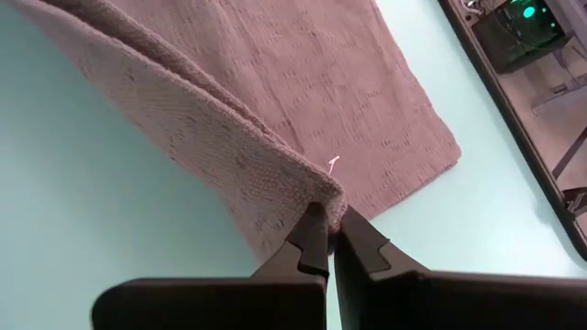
In this image, the spot at (445,236) is behind the spot at (26,308) by roughly 181 mm.
The estimated depth of the spot at (74,151) from the camera is 214 mm.
Judging by eye, the spot at (25,190) is 195 mm from the camera.
The range from the camera to the spot at (405,35) is 460 mm.
